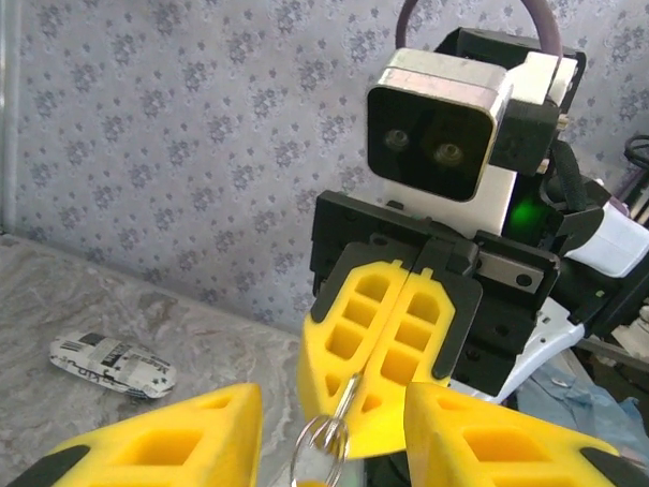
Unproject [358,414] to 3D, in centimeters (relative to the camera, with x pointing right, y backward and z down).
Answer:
(1.0, -12.4, 5.1)

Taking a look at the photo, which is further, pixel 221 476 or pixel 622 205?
pixel 622 205

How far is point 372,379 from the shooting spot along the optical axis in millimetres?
130

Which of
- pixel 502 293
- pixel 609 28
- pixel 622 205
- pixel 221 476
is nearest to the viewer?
pixel 221 476

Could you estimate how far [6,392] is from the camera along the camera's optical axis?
0.489 metres

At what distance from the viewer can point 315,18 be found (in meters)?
0.618

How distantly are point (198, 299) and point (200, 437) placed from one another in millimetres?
801

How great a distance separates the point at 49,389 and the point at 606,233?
2.074 ft

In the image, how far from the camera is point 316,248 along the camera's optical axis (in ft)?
0.632

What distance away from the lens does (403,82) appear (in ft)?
0.423

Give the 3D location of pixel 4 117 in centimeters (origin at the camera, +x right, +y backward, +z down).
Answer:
(-53.9, -70.6, -21.2)

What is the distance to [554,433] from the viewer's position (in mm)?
66

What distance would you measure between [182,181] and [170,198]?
43 mm

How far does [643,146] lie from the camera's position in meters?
0.543

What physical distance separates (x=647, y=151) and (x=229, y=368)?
2.157ft

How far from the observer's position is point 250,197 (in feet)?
2.423

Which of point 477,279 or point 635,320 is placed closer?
point 477,279

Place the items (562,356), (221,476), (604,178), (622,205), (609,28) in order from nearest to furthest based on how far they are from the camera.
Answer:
(221,476)
(622,205)
(609,28)
(604,178)
(562,356)

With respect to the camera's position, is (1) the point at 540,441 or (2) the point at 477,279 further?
(2) the point at 477,279

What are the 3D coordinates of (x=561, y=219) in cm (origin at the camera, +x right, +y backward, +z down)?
(14.0, -24.6, -1.4)

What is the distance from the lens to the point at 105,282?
0.710 metres

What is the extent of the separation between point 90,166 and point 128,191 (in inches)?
2.97

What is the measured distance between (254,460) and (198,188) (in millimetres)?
698
